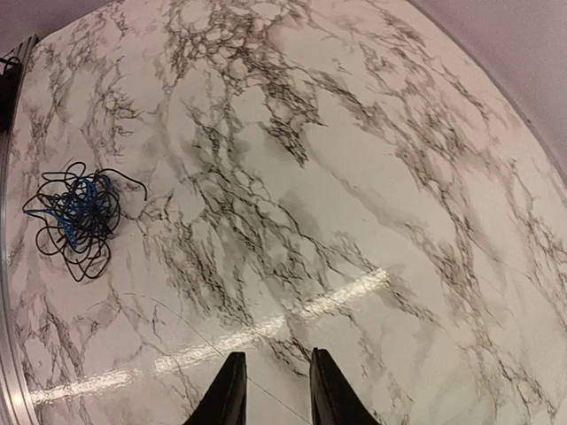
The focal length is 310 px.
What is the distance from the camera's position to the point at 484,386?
20.8 centimetres

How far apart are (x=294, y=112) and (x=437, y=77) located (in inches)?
8.09

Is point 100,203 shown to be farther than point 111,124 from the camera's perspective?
No

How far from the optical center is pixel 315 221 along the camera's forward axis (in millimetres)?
278

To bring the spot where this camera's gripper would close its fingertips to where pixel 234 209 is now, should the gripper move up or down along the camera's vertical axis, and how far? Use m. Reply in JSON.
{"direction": "up", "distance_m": 0.053}

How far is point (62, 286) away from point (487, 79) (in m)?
0.60

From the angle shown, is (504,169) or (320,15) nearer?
(504,169)

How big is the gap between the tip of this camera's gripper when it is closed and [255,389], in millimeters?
166

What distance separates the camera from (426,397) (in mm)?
212

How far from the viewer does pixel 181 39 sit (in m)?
0.39

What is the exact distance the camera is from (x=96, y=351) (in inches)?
9.44

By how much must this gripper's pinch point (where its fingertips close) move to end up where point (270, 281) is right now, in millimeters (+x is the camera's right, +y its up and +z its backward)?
(-6, -10, -167)

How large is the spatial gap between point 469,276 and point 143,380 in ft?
1.05

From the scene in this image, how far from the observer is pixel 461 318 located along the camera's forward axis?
0.23 metres

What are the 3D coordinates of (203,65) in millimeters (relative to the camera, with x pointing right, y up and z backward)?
(-95, 189, -363)

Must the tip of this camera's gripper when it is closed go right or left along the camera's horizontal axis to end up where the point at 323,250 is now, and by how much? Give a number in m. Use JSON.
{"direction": "right", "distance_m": 0.041}

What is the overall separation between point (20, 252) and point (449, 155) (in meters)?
0.52

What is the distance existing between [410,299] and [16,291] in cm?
43.1

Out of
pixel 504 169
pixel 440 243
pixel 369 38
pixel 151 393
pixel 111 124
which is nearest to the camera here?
pixel 151 393

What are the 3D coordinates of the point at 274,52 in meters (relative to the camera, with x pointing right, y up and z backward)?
(-0.002, 0.206, -0.364)

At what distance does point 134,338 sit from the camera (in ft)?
0.80

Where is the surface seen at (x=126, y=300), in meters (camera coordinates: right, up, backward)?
(-0.142, -0.086, -0.258)

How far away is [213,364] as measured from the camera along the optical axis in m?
0.24

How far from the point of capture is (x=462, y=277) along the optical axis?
24.9 centimetres

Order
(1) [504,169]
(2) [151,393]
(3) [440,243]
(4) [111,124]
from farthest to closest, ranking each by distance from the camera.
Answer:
(4) [111,124], (1) [504,169], (3) [440,243], (2) [151,393]

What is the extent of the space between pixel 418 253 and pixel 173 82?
347 millimetres
